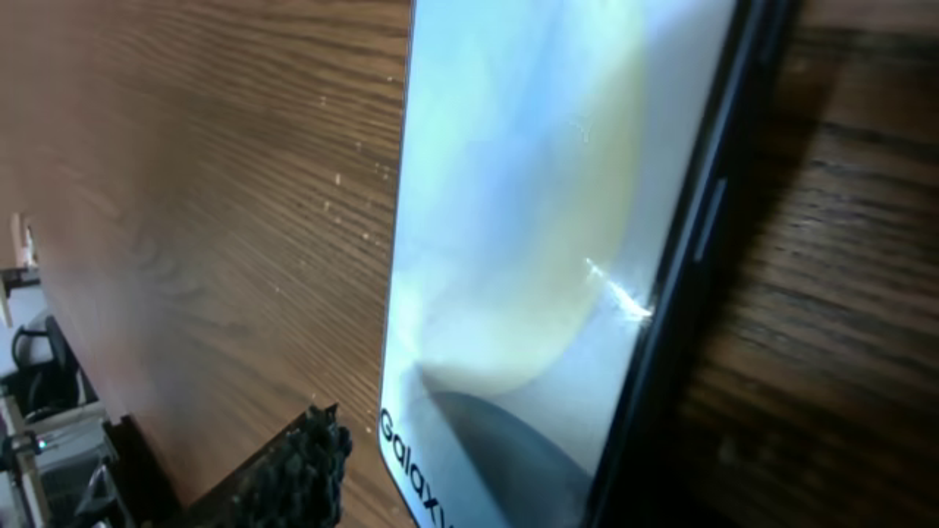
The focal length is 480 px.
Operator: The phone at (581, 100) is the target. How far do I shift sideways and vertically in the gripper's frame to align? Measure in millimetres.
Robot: 19 to the right, 63 up
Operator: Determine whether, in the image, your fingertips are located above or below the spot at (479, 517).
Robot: above
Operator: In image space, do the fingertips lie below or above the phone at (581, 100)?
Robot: below
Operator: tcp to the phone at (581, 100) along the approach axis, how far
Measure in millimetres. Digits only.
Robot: 7
